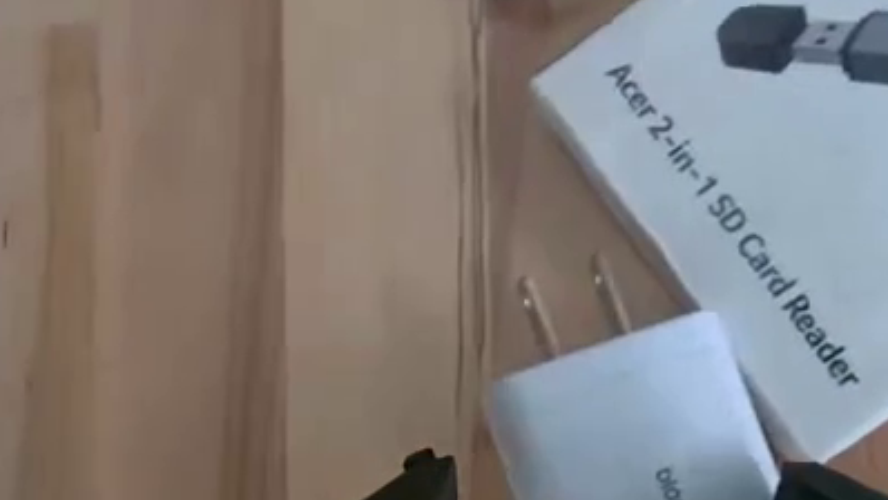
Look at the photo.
If x were measured rightward from the left edge, which of the white cube at (634,485) and the image centre would have the higher x, the centre or the object?
=> The object
If a hook dragged the white cube at (634,485) horizontally until it reached the nearer side edge of the picture, would it move left or right?
=> Right
